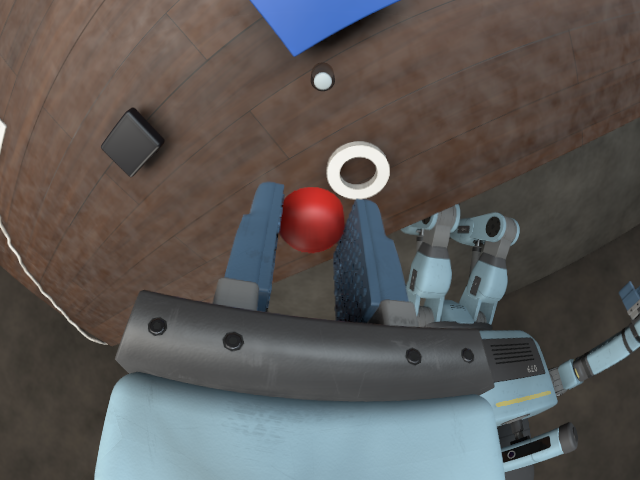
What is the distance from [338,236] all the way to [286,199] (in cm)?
2.8

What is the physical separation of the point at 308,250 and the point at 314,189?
28 mm

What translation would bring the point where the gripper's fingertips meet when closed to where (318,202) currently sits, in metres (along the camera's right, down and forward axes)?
(0.003, -0.008, -0.012)

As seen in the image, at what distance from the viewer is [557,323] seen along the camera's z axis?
179.5cm

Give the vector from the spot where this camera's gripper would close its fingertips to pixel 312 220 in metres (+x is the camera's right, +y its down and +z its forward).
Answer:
(0.001, -0.001, -0.012)

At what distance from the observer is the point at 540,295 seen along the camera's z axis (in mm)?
2033

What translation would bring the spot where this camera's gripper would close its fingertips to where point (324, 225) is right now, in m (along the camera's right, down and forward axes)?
(0.006, 0.001, -0.010)

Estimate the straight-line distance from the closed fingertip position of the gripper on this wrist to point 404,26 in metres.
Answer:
0.426

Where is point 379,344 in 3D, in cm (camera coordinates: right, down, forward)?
(1.4, 2.5, 6.7)

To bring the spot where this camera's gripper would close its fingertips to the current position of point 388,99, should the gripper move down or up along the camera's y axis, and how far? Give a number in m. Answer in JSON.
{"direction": "up", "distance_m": 0.235}

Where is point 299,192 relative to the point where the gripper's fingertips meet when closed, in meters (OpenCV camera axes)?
(-0.005, -0.013, -0.007)

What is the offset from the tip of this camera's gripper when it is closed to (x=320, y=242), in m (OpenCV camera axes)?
(0.004, 0.008, -0.004)

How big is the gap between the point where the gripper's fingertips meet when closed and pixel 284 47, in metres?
0.402

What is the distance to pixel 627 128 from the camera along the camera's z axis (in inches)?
41.56

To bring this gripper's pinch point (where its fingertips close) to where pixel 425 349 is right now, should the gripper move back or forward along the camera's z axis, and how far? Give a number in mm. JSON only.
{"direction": "back", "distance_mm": 63}

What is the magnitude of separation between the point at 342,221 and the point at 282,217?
0.026 m

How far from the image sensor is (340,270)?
124 millimetres

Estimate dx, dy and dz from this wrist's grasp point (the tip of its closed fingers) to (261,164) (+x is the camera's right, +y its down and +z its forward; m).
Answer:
(-0.110, -0.140, 0.417)

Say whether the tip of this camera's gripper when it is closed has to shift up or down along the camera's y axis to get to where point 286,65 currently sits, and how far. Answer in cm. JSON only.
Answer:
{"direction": "up", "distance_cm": 27.6}

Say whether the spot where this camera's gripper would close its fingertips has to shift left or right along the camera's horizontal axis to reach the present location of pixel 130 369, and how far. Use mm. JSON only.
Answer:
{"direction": "left", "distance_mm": 38}
